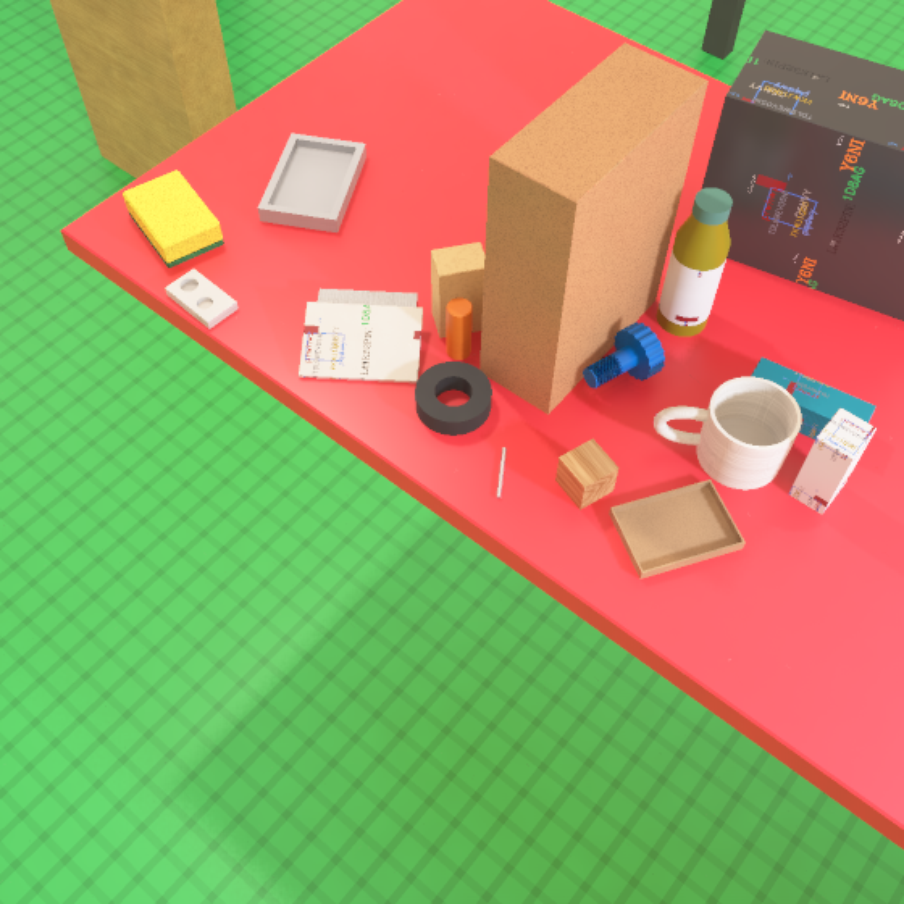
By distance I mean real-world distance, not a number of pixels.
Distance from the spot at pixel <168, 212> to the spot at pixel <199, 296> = 10 centimetres
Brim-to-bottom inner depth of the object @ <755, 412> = 5 centimetres
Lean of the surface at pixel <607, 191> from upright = 0°
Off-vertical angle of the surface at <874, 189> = 0°
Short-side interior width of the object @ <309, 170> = 6 centimetres
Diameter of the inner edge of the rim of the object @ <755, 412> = 7 centimetres
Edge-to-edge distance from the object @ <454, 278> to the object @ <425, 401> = 4 centimetres
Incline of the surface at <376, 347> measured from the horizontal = 16°
